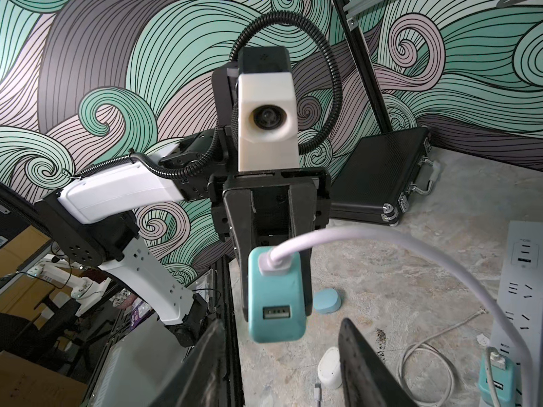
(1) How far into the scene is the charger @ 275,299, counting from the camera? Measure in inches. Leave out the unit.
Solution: 4.0
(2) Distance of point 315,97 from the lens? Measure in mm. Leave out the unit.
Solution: 708
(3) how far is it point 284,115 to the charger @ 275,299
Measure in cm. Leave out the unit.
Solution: 9.5
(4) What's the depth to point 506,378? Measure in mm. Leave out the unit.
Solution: 232
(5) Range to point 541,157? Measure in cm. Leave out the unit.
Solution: 42.9
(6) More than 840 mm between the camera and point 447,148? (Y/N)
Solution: N
